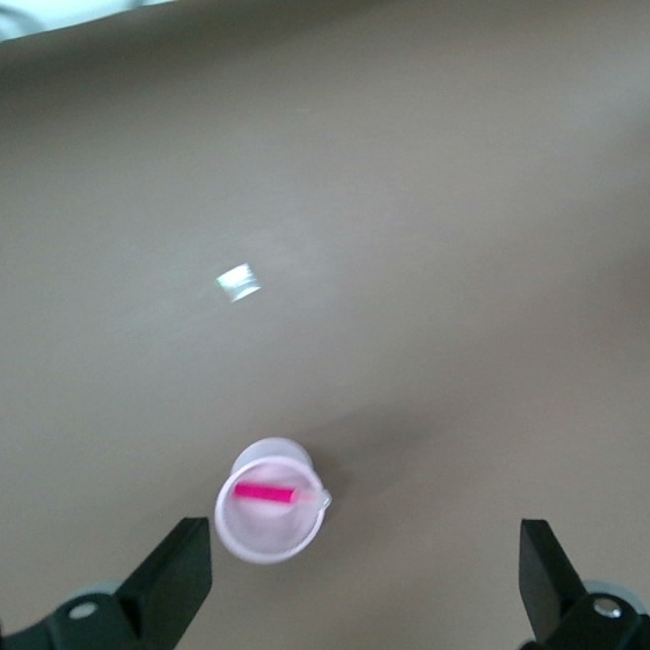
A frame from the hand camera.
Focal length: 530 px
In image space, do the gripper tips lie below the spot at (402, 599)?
no
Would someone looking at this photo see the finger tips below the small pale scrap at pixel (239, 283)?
yes
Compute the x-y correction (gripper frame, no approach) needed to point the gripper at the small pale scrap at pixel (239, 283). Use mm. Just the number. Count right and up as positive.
-156, 78
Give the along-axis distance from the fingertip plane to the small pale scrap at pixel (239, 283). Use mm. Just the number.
379
